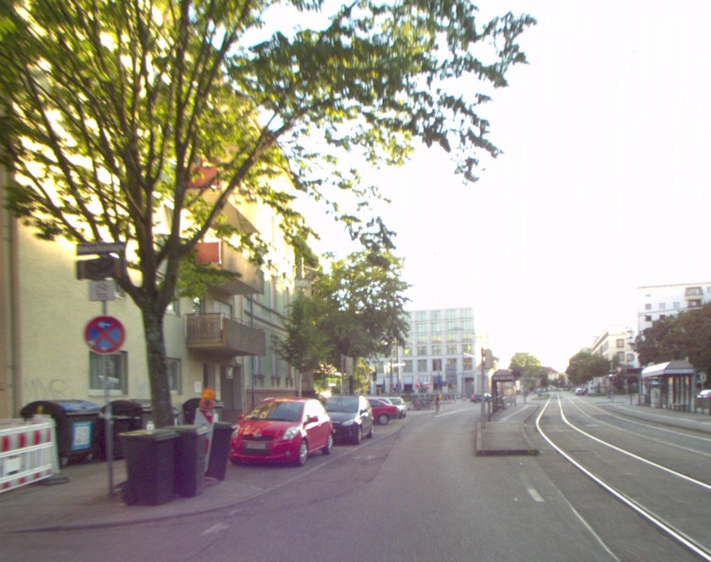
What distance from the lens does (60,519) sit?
24.4ft

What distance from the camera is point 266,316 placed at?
30729 millimetres

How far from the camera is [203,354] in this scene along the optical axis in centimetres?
2154

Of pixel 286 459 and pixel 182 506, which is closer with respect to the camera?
pixel 182 506

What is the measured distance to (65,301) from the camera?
539 inches

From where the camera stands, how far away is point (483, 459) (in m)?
12.5

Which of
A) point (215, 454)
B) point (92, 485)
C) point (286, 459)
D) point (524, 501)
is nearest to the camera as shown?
point (524, 501)

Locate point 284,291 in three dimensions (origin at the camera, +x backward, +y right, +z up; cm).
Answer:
(-3535, -437, -89)

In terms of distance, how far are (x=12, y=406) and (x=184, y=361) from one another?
817cm

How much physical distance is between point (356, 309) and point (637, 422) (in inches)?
633

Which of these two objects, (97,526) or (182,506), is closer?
(97,526)

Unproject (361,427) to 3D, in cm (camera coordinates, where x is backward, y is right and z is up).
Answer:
(-1715, 21, -475)

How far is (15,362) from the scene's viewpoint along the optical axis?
38.9ft

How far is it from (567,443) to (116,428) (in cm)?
1291

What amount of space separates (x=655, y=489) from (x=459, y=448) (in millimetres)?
8165

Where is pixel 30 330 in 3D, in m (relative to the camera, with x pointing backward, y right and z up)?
(-12.38, -7.06, -1.16)

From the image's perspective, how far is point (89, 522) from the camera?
7108 mm

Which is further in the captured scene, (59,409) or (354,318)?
(354,318)

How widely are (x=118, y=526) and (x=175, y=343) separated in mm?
12752

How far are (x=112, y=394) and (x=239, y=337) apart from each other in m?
6.43

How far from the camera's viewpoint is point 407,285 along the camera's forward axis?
114 feet

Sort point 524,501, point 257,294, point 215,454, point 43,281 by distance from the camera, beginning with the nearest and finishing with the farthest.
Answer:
point 524,501 < point 215,454 < point 43,281 < point 257,294

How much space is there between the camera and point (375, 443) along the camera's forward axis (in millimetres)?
18038
